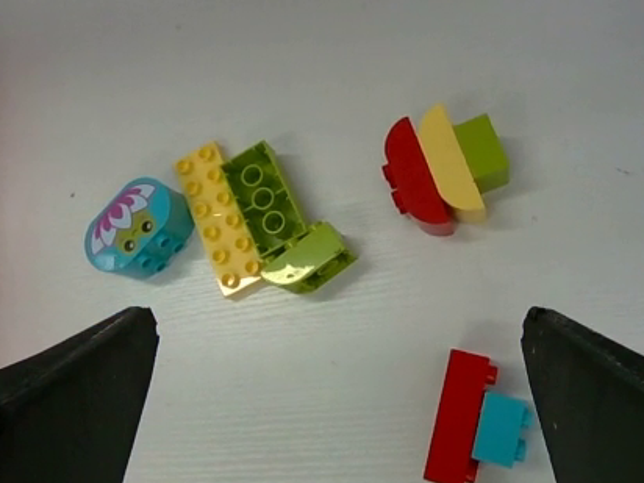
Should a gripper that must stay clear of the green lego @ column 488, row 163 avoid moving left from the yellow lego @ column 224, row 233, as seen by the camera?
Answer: No.
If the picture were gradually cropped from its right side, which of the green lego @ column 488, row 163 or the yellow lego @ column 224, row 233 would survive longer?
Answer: The yellow lego.
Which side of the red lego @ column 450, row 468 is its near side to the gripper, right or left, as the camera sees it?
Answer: Left.
